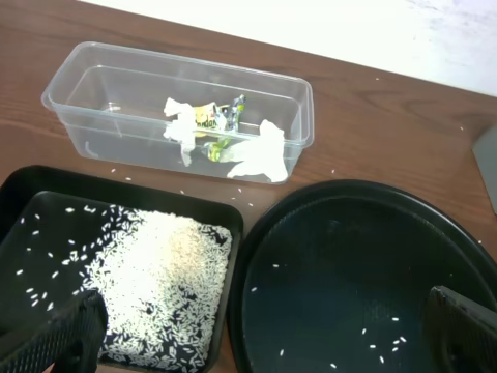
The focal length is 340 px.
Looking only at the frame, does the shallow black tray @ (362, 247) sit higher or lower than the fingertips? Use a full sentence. In the frame, the shallow black tray @ (362, 247) appears higher than the fingertips.
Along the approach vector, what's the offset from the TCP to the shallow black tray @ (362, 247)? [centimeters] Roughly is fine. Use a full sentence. The remaining forward travel before the fingers are even with the shallow black tray @ (362, 247) is 29 cm.
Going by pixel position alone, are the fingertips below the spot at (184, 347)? No.
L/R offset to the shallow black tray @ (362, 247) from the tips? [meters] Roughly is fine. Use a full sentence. Measured left/right from the fingertips, the shallow black tray @ (362, 247) sits 0.13 m right.
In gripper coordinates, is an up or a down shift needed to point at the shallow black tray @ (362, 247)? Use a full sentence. For pointing at the shallow black tray @ (362, 247), the required vertical shift in the end effector's frame is down.
